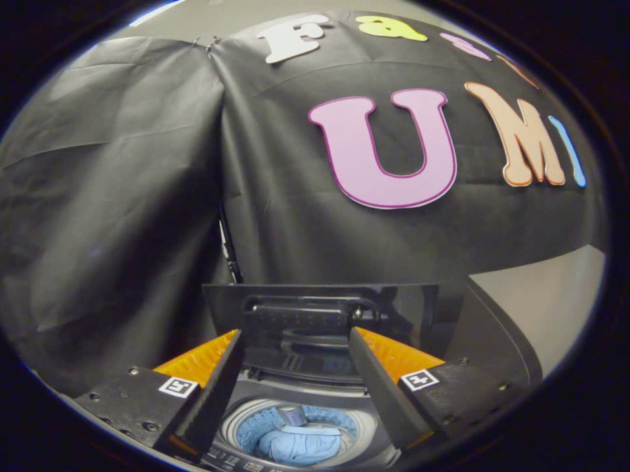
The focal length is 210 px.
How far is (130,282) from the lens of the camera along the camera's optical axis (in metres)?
0.280

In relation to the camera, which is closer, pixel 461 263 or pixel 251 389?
pixel 251 389

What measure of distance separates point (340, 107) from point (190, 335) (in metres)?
0.681

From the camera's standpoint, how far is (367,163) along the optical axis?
418 millimetres

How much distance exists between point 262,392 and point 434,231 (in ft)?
1.600

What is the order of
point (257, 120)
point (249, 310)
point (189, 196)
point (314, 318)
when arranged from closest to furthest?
point (314, 318) < point (249, 310) < point (189, 196) < point (257, 120)

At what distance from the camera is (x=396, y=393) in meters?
0.061

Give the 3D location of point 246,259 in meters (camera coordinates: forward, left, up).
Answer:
(0.491, 0.163, -0.063)

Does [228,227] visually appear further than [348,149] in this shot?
Yes

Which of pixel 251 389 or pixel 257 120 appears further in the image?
pixel 257 120

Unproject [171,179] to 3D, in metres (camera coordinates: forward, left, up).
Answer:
(0.352, 0.287, 0.137)

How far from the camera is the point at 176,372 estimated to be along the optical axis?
0.068m

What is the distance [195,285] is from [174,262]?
79 millimetres

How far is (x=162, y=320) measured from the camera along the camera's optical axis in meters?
0.323

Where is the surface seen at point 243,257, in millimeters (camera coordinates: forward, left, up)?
(492, 171, -58)

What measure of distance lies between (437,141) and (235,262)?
1.817 ft

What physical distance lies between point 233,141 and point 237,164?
0.071 meters

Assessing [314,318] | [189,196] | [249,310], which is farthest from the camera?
[189,196]

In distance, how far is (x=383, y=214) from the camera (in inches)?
17.26

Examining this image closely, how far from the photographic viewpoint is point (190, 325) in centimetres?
38.8

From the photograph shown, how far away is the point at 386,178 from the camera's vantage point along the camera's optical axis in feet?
1.358

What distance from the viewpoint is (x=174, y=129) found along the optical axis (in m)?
0.350

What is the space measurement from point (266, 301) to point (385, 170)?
0.362 meters
